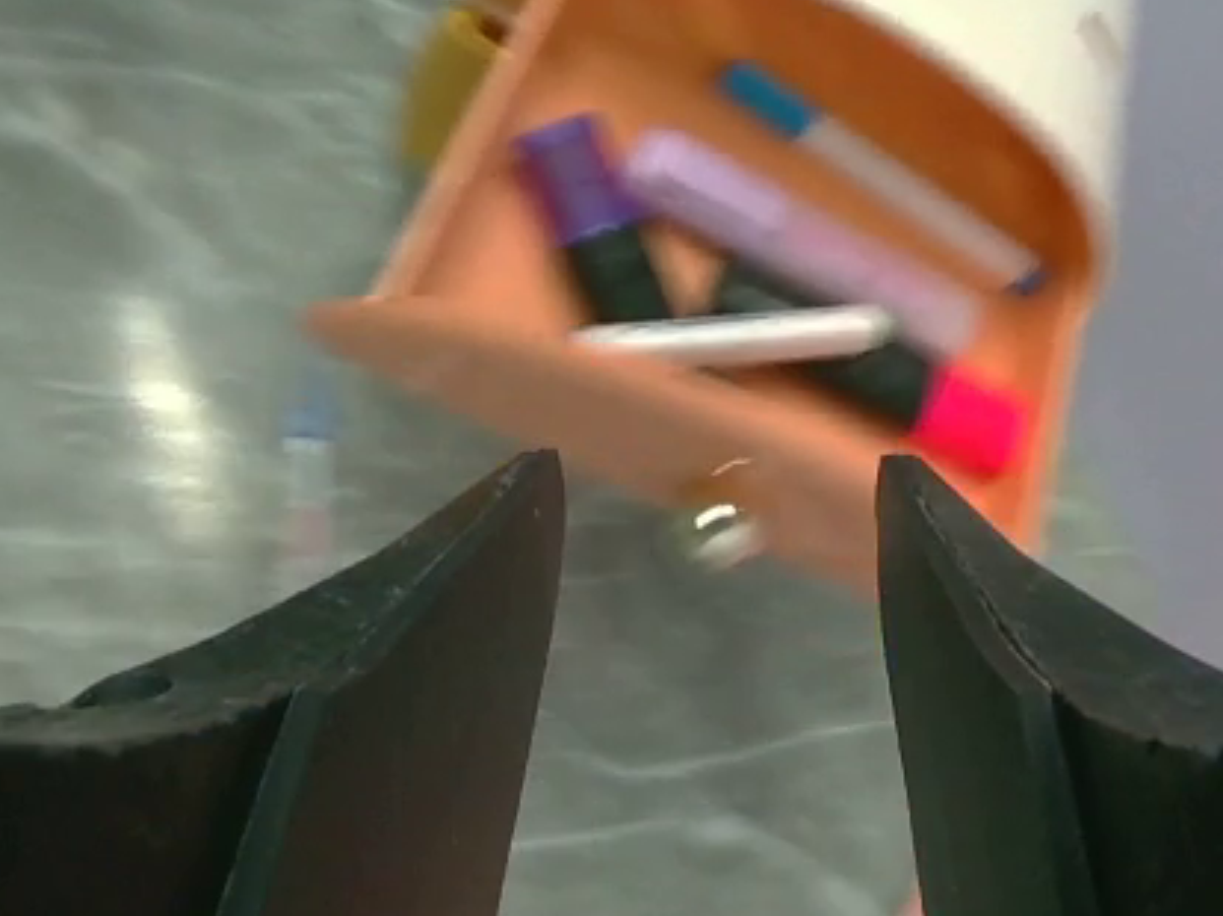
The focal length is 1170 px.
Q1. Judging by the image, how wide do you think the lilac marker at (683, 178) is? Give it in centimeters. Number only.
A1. 2.3

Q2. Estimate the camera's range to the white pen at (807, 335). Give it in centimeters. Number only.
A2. 32.4

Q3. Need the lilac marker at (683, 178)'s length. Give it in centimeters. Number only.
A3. 11.8

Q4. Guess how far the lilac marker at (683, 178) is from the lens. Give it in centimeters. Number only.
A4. 32.3

